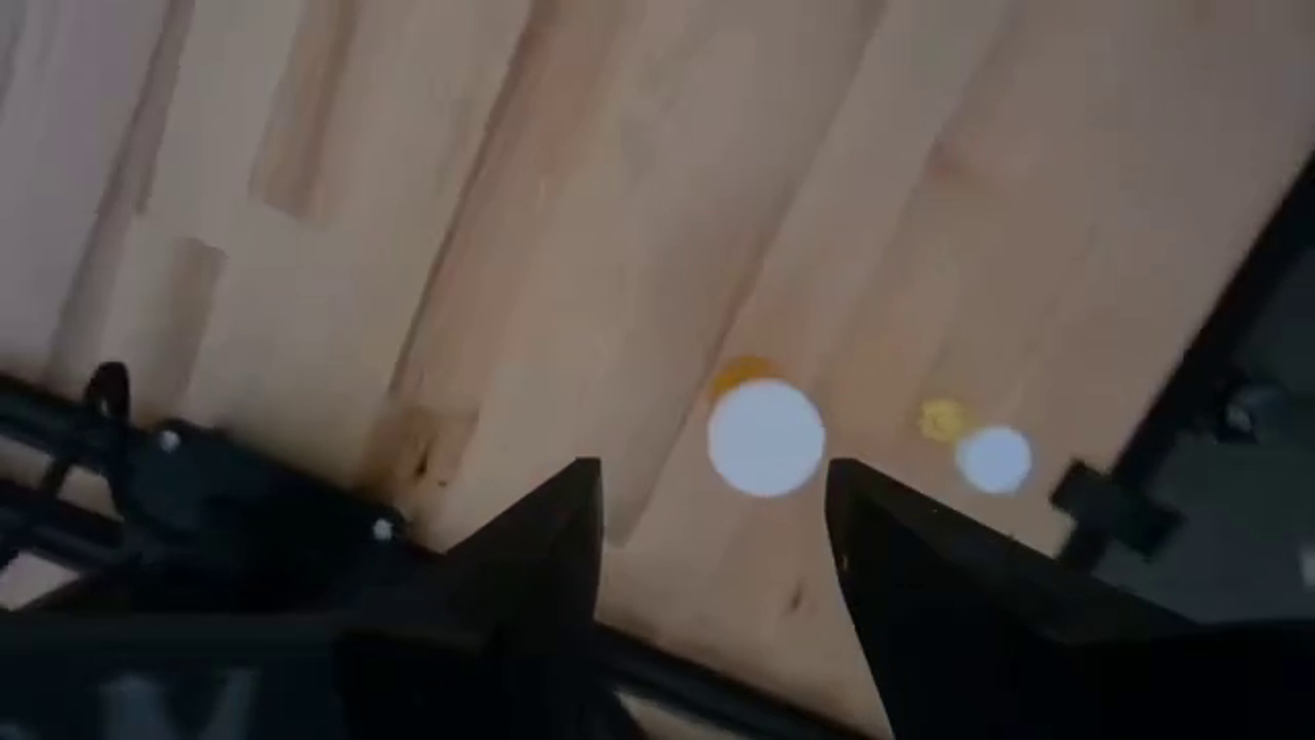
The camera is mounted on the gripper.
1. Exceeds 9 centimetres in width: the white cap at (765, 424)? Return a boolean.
false
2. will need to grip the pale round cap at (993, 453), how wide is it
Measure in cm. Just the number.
2.9
